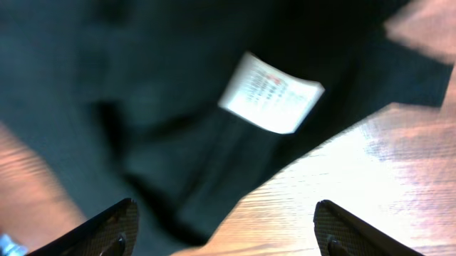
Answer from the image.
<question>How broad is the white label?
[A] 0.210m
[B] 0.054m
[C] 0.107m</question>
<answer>B</answer>
